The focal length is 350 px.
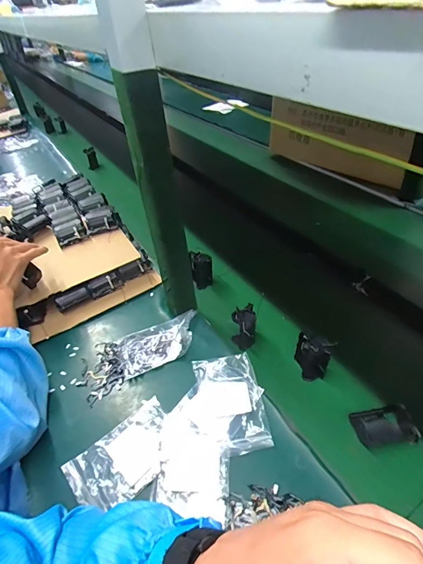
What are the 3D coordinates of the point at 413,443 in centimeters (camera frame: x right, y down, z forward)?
(26.9, 21.5, 46.1)

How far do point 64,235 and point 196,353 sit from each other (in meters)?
0.431

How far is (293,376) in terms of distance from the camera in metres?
0.558

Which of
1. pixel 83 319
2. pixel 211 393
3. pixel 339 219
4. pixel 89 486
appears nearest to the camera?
pixel 89 486

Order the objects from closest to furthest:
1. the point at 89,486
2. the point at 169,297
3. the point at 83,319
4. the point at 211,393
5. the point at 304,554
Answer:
the point at 304,554 → the point at 89,486 → the point at 211,393 → the point at 169,297 → the point at 83,319

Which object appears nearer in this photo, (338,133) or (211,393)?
(211,393)

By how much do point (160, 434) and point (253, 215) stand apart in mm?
620

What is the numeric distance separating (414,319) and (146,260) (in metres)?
0.579

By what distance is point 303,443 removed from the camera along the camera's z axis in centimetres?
46.0

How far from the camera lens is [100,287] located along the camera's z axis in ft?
2.339

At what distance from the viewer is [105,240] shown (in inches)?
31.21

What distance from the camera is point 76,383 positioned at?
578mm

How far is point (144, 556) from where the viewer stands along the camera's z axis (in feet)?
0.768

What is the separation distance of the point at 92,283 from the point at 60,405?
247 millimetres

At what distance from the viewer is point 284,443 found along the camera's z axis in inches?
18.13

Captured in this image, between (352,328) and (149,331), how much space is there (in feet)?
1.460

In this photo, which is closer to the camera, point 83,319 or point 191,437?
point 191,437

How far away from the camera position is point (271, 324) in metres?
0.596

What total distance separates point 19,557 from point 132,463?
7.70 inches

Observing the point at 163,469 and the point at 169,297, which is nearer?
the point at 163,469

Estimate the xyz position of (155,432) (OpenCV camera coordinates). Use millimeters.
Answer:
(-80, 216, 493)

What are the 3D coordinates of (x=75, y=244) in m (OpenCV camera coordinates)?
(-0.313, -0.086, 0.793)

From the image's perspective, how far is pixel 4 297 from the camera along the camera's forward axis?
1.886 feet
